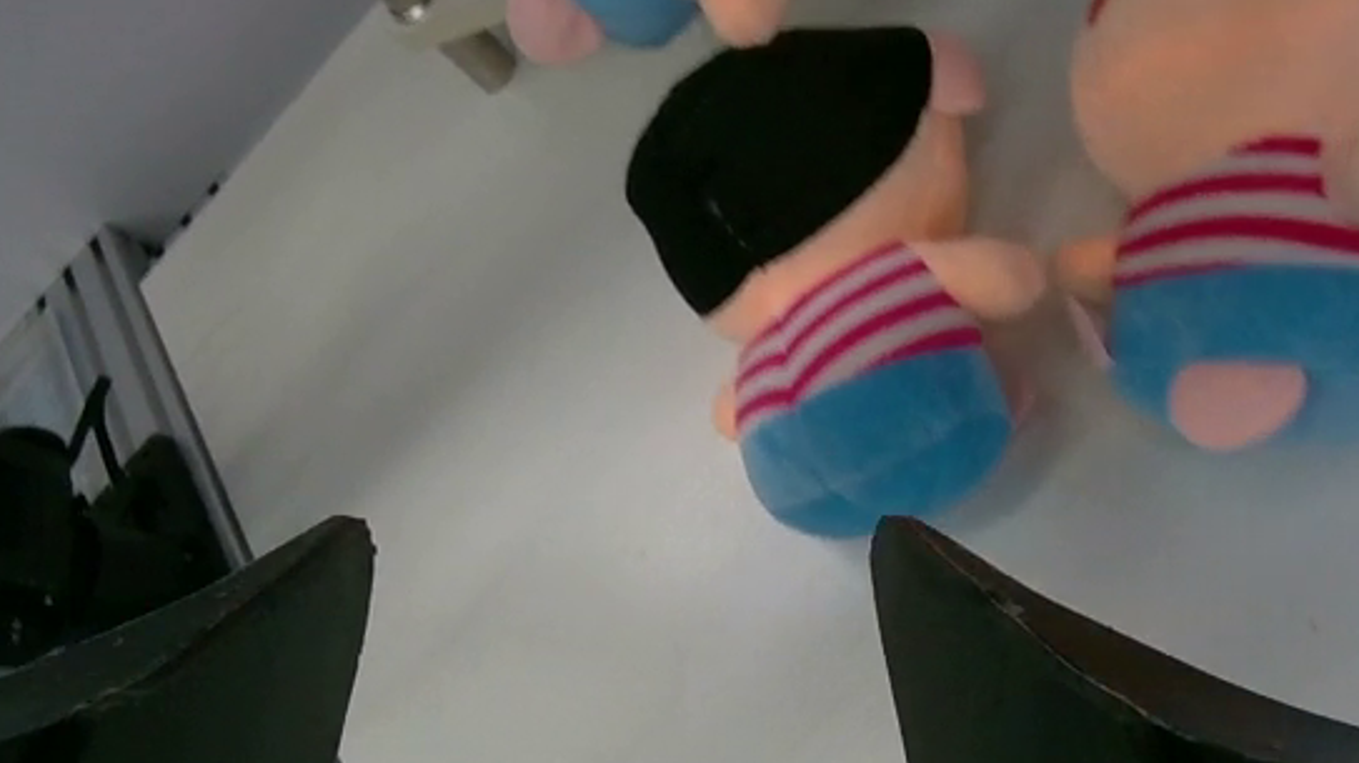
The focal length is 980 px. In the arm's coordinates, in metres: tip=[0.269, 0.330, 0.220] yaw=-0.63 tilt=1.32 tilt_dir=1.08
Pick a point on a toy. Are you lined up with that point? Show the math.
Toy: pixel (799, 171)
Going straight down, the gripper lands at: (931, 691)
Offset right in the image ≈ -0.002 m
Offset up in the image ≈ 0.142 m
Image right, in the arm's axes = (cos(yaw), sin(yaw)) = (cos(-0.63), sin(-0.63)) = (0.808, -0.589)
Image up, in the arm's axes = (-sin(yaw), cos(yaw)) = (0.589, 0.808)
Move = offset right * image right + offset up * image up = -0.002 * (0.808, -0.589) + 0.142 * (0.589, 0.808) = (0.082, 0.116) m
Goal = tip + move = (0.269, 0.330) + (0.082, 0.116) = (0.351, 0.446) m
Distance to move = sqrt(0.082^2 + 0.116^2) = 0.142 m
Lined up (within 0.02 m)? 0.142 >= 0.02, so no
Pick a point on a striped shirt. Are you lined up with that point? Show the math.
Striped shirt: pixel (882, 308)
Going straight down, the gripper lands at: (931, 691)
Offset right in the image ≈ 0.014 m (measured in the arm's xy plane; from this camera angle, the point appears left of the landing spot)
Offset up in the image ≈ 0.099 m
Image right, in the arm's axes = (cos(yaw), sin(yaw)) = (cos(-0.63), sin(-0.63)) = (0.808, -0.589)
Image up, in the arm's axes = (-sin(yaw), cos(yaw)) = (0.589, 0.808)
Move = offset right * image right + offset up * image up = 0.014 * (0.808, -0.589) + 0.099 * (0.589, 0.808) = (0.070, 0.072) m
Goal = tip + move = (0.269, 0.330) + (0.070, 0.072) = (0.339, 0.402) m
Distance to move = sqrt(0.070^2 + 0.072^2) = 0.100 m
Lined up (within 0.02 m)? 0.100 >= 0.02, so no
